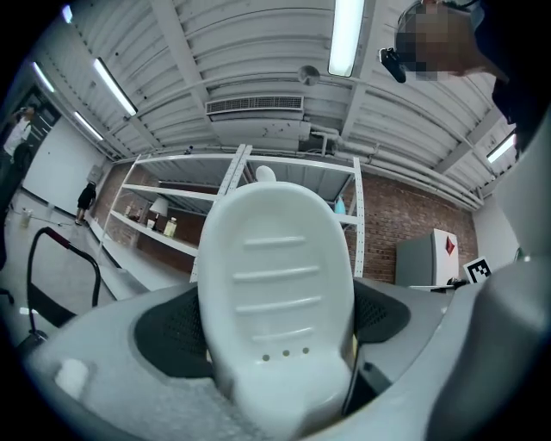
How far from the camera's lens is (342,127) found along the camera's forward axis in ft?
4.255

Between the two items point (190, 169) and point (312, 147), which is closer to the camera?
point (190, 169)

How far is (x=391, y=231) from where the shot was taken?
4.231ft

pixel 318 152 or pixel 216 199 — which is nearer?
pixel 216 199

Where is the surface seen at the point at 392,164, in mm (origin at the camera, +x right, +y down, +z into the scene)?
(1520, -692, 1302)

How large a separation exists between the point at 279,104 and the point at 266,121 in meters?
0.244

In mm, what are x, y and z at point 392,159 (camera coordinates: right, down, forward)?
(1425, -712, 1205)

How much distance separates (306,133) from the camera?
4.328 ft

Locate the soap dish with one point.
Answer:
(275, 283)

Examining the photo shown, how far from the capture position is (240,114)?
1.279 m

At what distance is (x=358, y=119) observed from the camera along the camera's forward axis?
1.206m

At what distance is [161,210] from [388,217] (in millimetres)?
2664

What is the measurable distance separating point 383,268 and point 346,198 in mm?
934

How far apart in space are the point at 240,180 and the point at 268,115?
825mm

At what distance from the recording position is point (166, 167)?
4.266 feet

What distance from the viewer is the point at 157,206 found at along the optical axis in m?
1.082

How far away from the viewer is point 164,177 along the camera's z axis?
62.72 inches

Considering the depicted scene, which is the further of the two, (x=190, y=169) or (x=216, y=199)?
(x=190, y=169)
